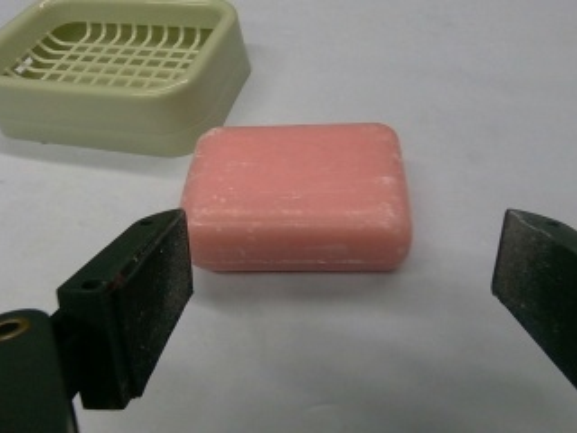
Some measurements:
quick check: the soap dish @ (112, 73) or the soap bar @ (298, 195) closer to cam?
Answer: soap bar
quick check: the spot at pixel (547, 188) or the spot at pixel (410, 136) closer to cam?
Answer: spot at pixel (547, 188)
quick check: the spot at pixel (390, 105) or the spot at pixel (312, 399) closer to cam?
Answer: spot at pixel (312, 399)
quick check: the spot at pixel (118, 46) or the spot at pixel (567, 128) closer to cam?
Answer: spot at pixel (567, 128)
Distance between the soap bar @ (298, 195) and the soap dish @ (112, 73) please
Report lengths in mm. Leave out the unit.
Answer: 143
